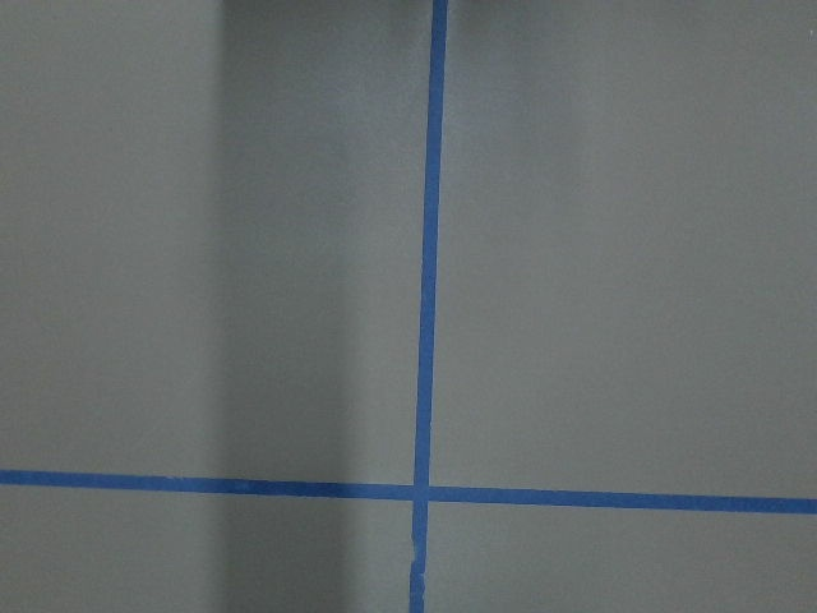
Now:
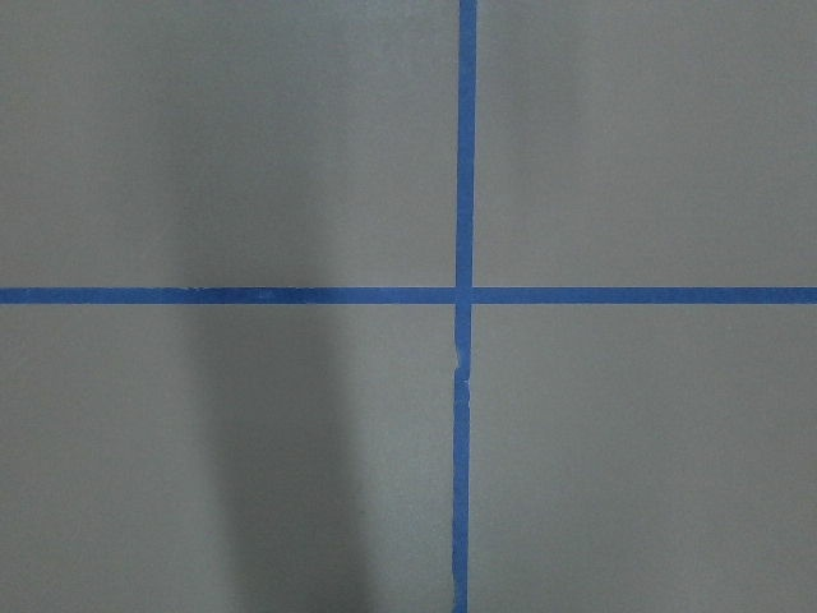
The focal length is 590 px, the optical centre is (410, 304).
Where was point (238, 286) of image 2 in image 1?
[218, 477]
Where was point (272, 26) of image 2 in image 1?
[265, 256]
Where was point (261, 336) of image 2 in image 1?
[235, 524]
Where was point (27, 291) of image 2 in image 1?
[30, 474]
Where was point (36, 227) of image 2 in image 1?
[45, 417]
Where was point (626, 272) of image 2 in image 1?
[567, 477]
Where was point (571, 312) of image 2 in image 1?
[518, 512]
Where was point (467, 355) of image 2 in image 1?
[423, 549]
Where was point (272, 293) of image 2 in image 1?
[248, 484]
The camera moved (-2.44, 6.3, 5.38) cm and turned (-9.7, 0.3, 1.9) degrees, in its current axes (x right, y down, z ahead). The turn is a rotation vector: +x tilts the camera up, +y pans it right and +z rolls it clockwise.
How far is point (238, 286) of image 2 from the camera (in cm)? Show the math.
Same point in image 1: (218, 477)
Lens distortion: small
Without the rotation = (218, 477) rotated by (9.7, -0.3, -1.9) degrees = (225, 379)
Parallax in y = 379 − 286 = 93 px
Pixels from centre = 379 − 304 = 75 px
Depth = (focal length × move down − pixels from centre × move ahead) / parallax = (590 × 6.3 − 75 × 5.38) / 93 = (3717 − 403.5) / 93 = 3313.5 / 93 = 35.6 cm
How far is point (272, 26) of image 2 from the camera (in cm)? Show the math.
Same point in image 1: (265, 256)
Lens distortion: small
Without the rotation = (265, 256) rotated by (9.7, -0.3, -1.9) degrees = (254, 158)
Parallax in y = 158 − 26 = 132 px
Pixels from centre = 158 − 304 = -146 px
Depth = (focal length × move down − pixels from centre × move ahead) / parallax = (590 × 6.3 − (-146) × 5.38) / 132 = (3717 − (-785.48)) / 132 = 4502.48 / 132 = 34.1 cm
